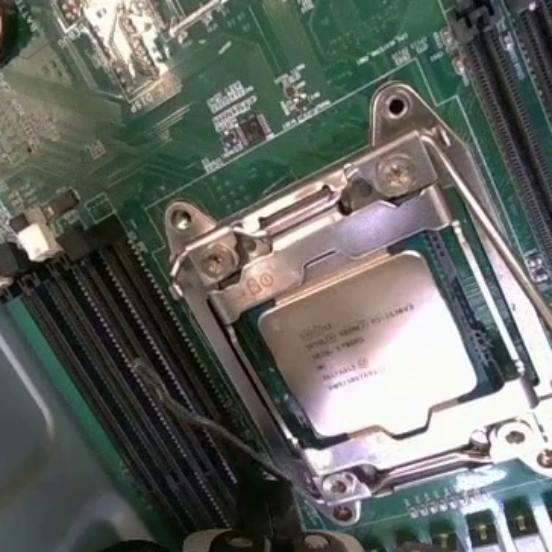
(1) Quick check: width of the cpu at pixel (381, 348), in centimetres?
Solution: 4.3 centimetres
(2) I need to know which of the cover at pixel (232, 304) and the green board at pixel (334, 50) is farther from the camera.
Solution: The cover
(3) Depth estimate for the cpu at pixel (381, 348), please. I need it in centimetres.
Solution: 14.1 centimetres
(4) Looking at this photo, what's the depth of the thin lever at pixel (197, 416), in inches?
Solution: 6.7 inches
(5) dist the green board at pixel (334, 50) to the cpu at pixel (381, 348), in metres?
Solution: 0.067 metres
